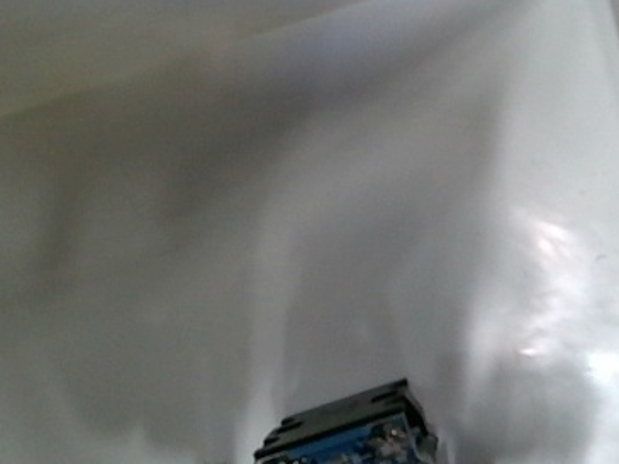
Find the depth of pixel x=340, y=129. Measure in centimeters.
About 15.2 centimeters.

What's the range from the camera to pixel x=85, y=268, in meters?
Its depth is about 0.164 meters.

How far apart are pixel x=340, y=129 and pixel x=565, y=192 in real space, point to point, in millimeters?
It comes to 54 millimeters.

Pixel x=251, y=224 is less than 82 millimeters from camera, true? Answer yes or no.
No.

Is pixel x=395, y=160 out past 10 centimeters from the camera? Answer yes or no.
Yes.

